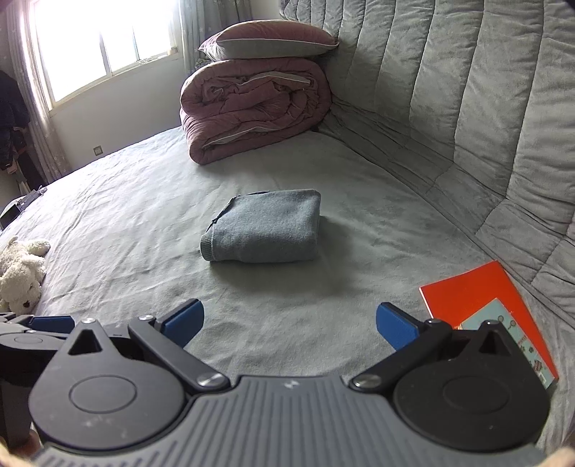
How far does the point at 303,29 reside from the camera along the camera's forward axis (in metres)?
0.679

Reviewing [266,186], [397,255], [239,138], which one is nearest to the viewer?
[397,255]

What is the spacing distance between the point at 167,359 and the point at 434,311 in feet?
1.153

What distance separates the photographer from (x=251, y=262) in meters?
0.444

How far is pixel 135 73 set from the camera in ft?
5.560

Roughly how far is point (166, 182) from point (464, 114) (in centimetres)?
80.7

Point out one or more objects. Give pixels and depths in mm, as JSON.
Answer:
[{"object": "orange book", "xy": [482, 298], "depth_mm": 306}]

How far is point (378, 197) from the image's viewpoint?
1.714 ft

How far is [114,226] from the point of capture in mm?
613

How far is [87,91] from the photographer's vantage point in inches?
61.63

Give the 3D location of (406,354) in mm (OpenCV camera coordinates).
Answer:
(33, 33, 66)

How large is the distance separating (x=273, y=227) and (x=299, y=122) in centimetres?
58.0

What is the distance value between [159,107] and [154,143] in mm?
1155

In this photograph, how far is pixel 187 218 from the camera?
58.2 centimetres

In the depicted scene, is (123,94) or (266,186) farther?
(123,94)

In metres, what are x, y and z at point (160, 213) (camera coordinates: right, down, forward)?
(-0.326, -0.063, 0.618)

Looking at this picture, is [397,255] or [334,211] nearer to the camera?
[397,255]

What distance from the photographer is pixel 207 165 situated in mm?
799
